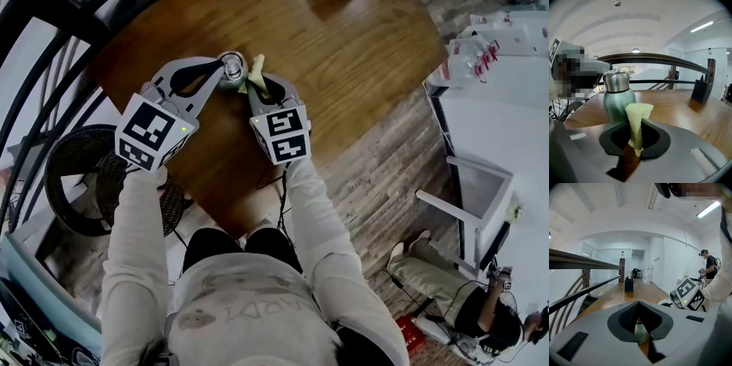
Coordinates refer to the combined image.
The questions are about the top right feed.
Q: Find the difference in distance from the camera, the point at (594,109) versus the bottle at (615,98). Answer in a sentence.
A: From the camera, the point at (594,109) is more distant than the bottle at (615,98) by 97mm.
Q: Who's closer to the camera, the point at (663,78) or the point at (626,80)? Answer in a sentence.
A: Measured from the camera, the closer of the point at (663,78) and the point at (626,80) is the point at (626,80).
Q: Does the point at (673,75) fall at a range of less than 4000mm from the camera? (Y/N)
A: Y
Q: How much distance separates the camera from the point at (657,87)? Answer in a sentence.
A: The range from the camera to the point at (657,87) is 2321mm.
